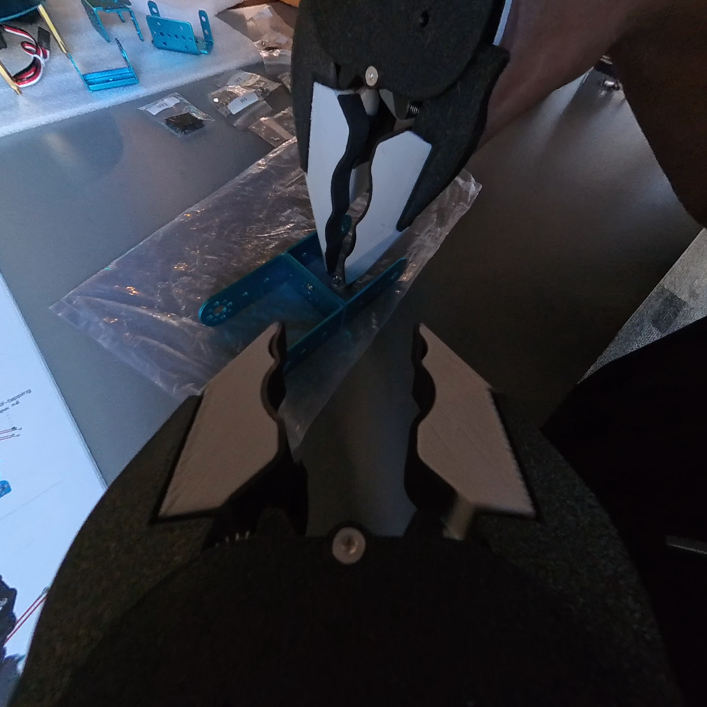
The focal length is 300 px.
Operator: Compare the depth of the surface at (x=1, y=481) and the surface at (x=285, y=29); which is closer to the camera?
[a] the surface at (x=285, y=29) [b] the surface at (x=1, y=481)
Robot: [b]
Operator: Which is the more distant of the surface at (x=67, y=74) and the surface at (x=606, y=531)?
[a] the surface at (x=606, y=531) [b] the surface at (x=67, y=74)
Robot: [b]
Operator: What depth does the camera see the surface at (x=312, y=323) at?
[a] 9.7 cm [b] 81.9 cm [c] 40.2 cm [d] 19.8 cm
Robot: [d]
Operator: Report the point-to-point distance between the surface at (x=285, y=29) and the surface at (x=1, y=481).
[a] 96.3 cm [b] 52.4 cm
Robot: [b]
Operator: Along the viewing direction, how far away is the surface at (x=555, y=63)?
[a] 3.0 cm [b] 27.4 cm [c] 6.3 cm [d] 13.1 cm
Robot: [d]
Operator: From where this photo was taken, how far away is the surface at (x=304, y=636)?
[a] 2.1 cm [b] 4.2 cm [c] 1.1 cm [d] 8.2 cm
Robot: [b]
